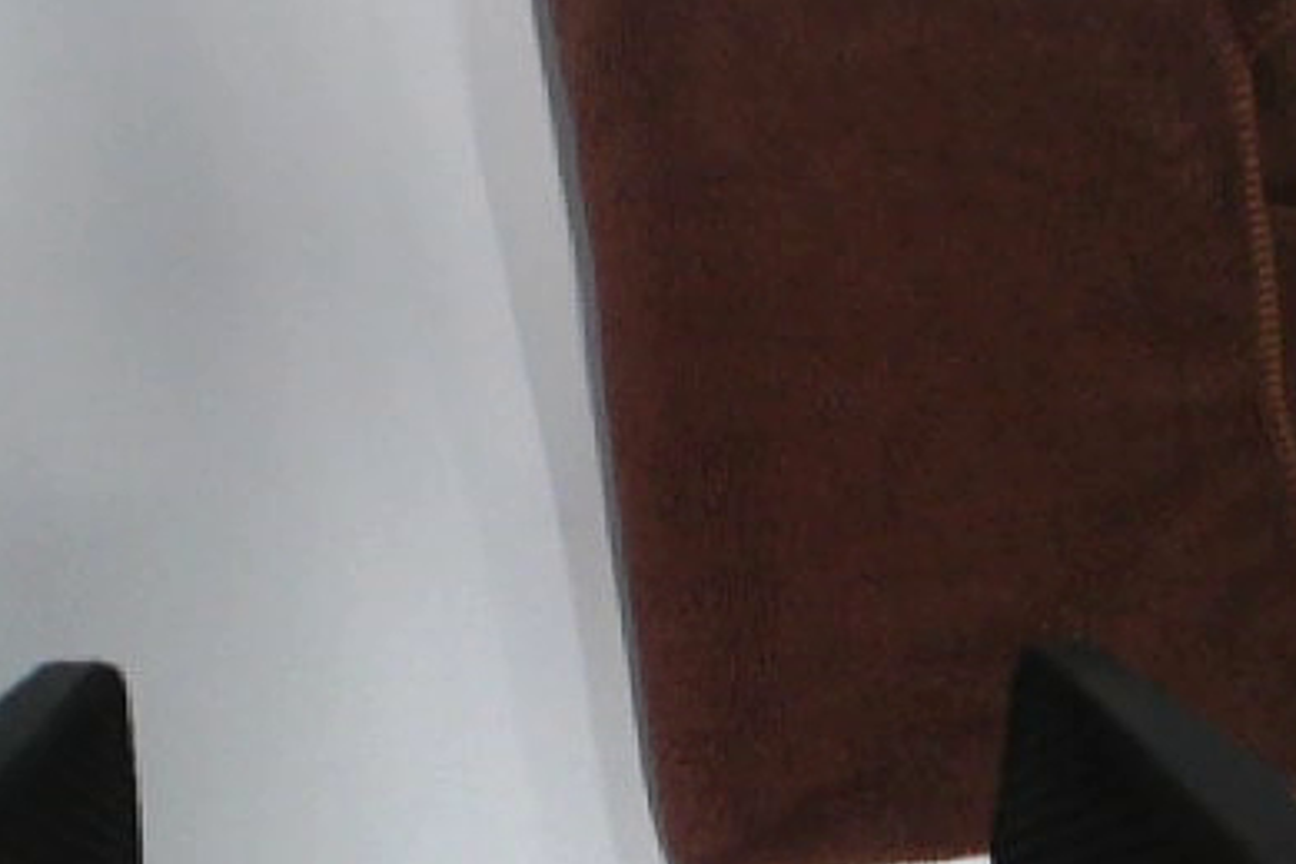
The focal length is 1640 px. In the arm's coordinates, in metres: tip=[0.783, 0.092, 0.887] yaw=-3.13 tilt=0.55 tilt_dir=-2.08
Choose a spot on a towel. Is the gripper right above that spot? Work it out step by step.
Towel: pixel (1008, 297)
Where the gripper would land: (258, 631)
Gap right in the image ~ 0.138 m
Gap up in the image ~ 0.062 m
Image right, in the arm's axes = (cos(yaw), sin(yaw)) = (cos(-3.13), sin(-3.13)) = (-1.000, -0.012)
Image up, in the arm's axes = (-sin(yaw), cos(yaw)) = (0.012, -1.000)
Move = gap right * image right + gap up * image up = 0.138 * (-1.000, -0.012) + 0.062 * (0.012, -1.000) = (-0.137, -0.064) m
New position = tip + move = (0.783, 0.092) + (-0.137, -0.064) = (0.646, 0.028) m
Distance to move = sqrt((-0.137)**2 + (-0.064)**2) = 0.151 m
Lined up (within 0.02 m)? 0.151 >= 0.02, so no
